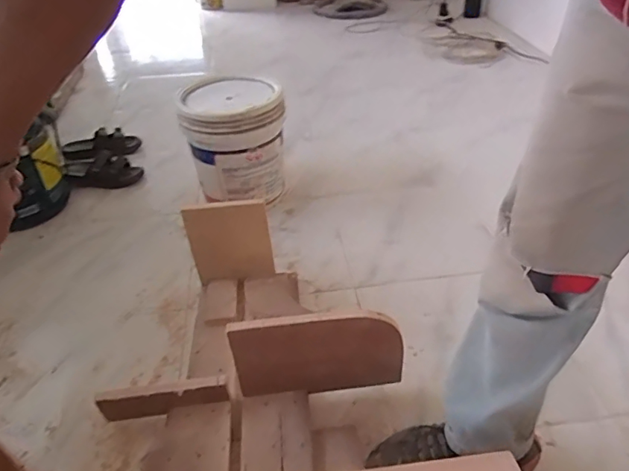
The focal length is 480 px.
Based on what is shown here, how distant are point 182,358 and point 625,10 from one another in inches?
38.80

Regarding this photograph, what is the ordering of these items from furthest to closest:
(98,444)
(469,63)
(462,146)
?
(469,63) → (462,146) → (98,444)

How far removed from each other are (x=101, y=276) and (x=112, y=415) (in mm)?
472

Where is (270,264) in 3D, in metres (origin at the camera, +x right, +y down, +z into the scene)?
(-0.106, 0.071, 1.147)

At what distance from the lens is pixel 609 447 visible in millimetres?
843

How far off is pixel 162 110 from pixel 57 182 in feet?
1.928

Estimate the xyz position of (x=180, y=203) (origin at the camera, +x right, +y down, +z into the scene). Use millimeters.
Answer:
(-421, -102, 1506)

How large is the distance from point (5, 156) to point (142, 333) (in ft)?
2.382

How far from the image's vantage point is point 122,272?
1248 millimetres

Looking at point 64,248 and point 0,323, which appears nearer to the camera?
point 0,323

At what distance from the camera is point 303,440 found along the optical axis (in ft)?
2.753

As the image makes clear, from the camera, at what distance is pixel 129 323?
1109 millimetres

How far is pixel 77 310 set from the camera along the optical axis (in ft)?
3.757

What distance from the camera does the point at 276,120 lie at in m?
1.317

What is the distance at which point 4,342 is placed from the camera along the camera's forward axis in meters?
1.068

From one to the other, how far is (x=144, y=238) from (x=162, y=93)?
823mm

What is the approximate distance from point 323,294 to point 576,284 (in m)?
0.637

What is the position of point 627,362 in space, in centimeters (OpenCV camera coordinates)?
(67.7, 27.4, 103.3)

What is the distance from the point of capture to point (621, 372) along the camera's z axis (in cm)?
101.8

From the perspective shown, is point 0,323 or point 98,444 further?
point 0,323

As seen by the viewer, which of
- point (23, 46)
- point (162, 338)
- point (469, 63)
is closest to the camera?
point (23, 46)

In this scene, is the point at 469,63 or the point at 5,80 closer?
the point at 5,80

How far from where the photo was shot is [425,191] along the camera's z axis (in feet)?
4.777
